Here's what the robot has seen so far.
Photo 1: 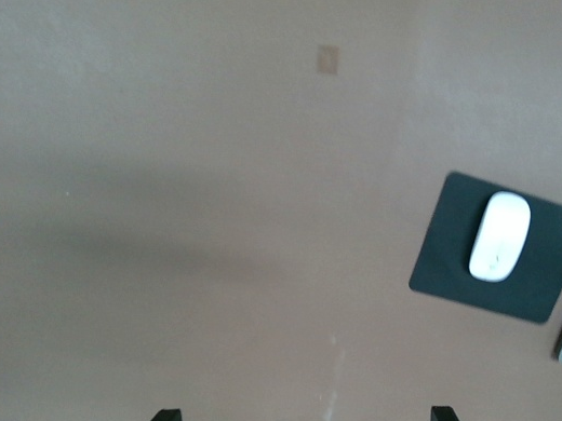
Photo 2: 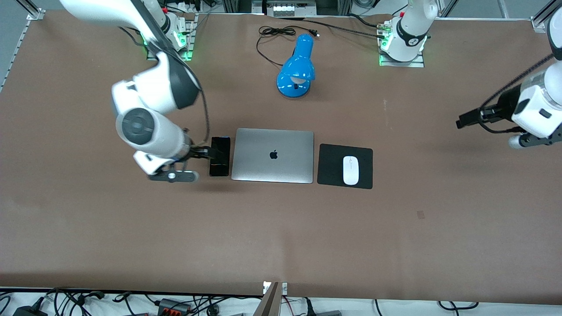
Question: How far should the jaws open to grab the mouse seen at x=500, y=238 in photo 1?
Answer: around 6.3 centimeters

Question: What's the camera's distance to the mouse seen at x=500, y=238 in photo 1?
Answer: around 51.8 centimeters

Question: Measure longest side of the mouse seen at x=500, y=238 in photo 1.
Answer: around 11.5 centimeters

